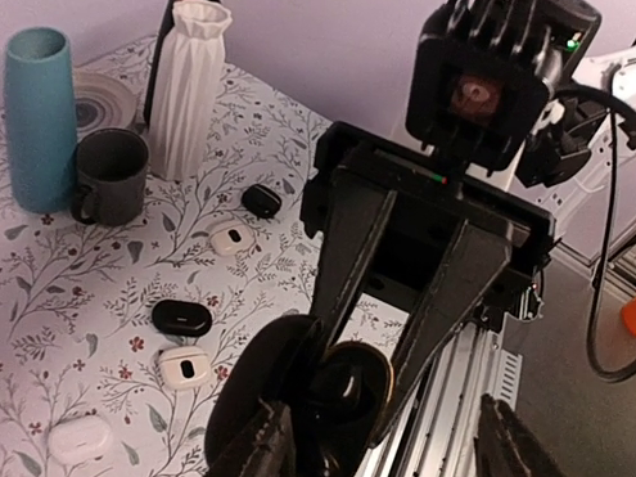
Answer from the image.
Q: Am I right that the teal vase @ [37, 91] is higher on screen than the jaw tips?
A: yes
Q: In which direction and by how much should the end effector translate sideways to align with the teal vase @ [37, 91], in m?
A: left by 0.337 m
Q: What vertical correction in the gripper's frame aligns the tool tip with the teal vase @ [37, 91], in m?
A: up by 0.040 m
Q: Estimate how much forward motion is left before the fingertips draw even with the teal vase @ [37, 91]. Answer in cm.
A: 27.5 cm
